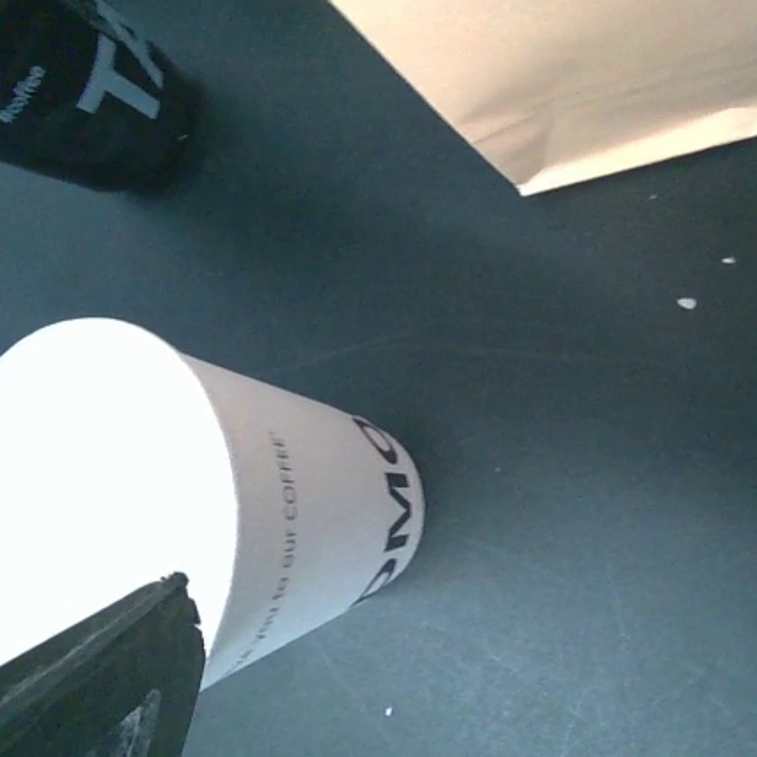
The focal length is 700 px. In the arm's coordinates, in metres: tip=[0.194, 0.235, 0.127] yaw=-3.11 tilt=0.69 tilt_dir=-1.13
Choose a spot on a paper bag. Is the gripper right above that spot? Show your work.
Paper bag: at (577, 62)
Spot straight below the gripper: (627, 551)
Offset right in the image ≈ 0.005 m, after correcting for the viewing angle (in raw pixels, the point is left of the landing spot)
Offset up in the image ≈ 0.110 m
Image right, in the arm's axes = (cos(yaw), sin(yaw)) = (cos(-3.11), sin(-3.11)) = (-1.000, -0.032)
Image up, in the arm's axes = (-sin(yaw), cos(yaw)) = (0.032, -1.000)
Move = offset right × image right + offset up × image up = 0.005 × (-1.000, -0.032) + 0.110 × (0.032, -1.000) = (-0.001, -0.110) m
Goal = tip + move = (0.194, 0.235) + (-0.001, -0.110) = (0.193, 0.125) m
Length of the move = √((-0.001)² + (-0.110)²) = 0.110 m
Lined up (within 0.02 m)? 0.110 ≥ 0.02, so no
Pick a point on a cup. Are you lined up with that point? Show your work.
Cup: at (107, 461)
Spot straight below the gripper: (627, 551)
Offset right in the image ≈ -0.089 m
Offset up in the image ≈ 0.024 m
Image right, in the arm's axes = (cos(yaw), sin(yaw)) = (cos(-3.11), sin(-3.11)) = (-1.000, -0.032)
Image up, in the arm's axes = (-sin(yaw), cos(yaw)) = (0.032, -1.000)
Move = offset right × image right + offset up × image up = -0.089 × (-1.000, -0.032) + 0.024 × (0.032, -1.000) = (0.090, -0.021) m
Goal = tip + move = (0.194, 0.235) + (0.090, -0.021) = (0.284, 0.214) m
Length of the move = √(0.090² + (-0.021)²) = 0.092 m
Lined up (within 0.02 m)? 0.092 ≥ 0.02, so no
